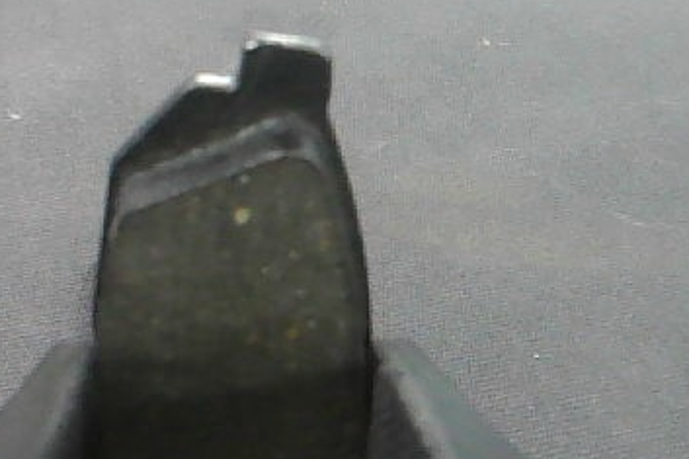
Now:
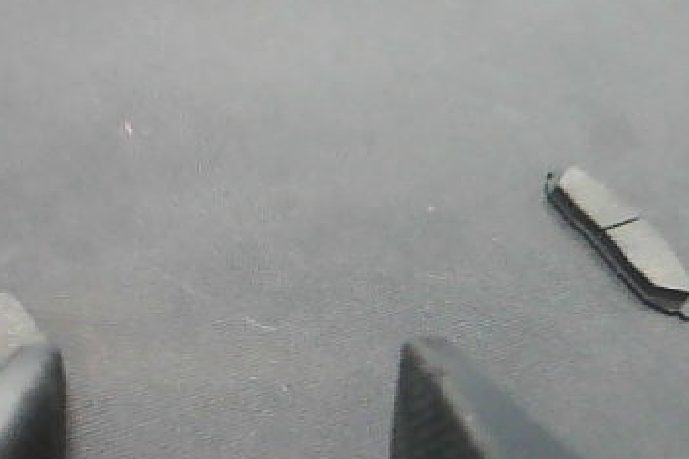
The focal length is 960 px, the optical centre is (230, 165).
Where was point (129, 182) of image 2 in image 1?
[490, 89]
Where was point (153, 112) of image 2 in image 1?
[510, 29]
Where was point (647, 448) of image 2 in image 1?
out of view
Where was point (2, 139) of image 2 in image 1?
[368, 50]
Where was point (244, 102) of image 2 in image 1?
[605, 21]
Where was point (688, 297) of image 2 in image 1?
out of view
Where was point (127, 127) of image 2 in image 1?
[485, 42]
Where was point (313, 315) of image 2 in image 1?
out of view
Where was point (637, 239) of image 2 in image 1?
out of view
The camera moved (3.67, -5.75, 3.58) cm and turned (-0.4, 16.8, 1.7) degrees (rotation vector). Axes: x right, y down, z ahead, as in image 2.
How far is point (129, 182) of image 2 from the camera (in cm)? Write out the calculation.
Same point in image 1: (490, 89)
Lens distortion: small
With the camera's turn undone = (490, 89) rotated by (0.4, -16.8, -1.7) degrees = (200, 82)
Parallax in y = 82 - 182 = -100 px
Pixels from centre = 82 - 165 = -83 px
Depth = (focal length * move down - pixels from centre * move ahead) / parallax = (960 * (-5.75) - (-83) * 3.58) / (-100) = (-5520 - (-297.14)) / (-100) = -5222.86 / (-100) = 52.2 cm
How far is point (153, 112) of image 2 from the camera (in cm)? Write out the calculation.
Same point in image 1: (510, 29)
Lens distortion: small
With the camera's turn undone = (510, 29) rotated by (0.4, -16.8, -1.7) degrees = (217, 24)
Parallax in y = 24 - 112 = -88 px
Pixels from centre = 24 - 165 = -141 px
Depth = (focal length * move down - pixels from centre * move ahead) / parallax = (960 * (-5.75) - (-141) * 3.58) / (-88) = (-5520 - (-504.78)) / (-88) = -5015.22 / (-88) = 57.0 cm
